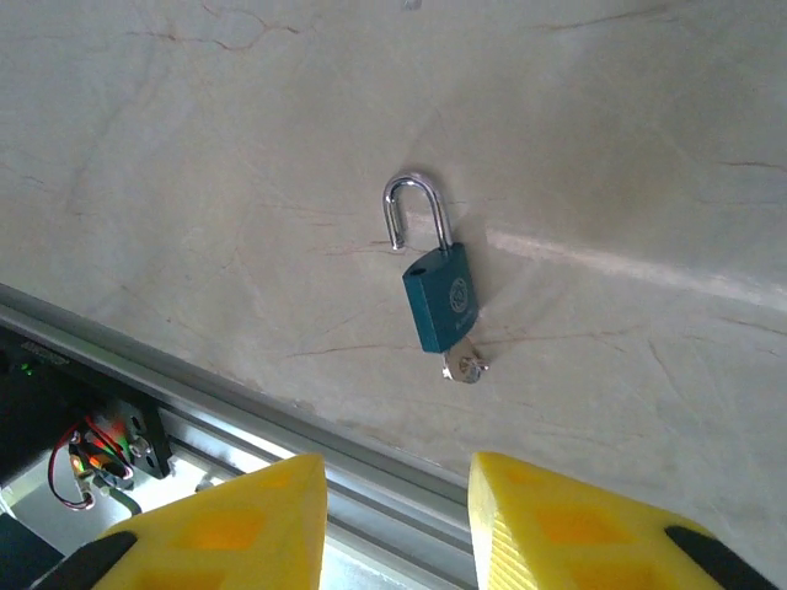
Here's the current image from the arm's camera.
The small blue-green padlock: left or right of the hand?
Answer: Right.
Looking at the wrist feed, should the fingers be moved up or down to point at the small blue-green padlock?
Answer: Up.
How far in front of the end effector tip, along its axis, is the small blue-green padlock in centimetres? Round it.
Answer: 5 centimetres.
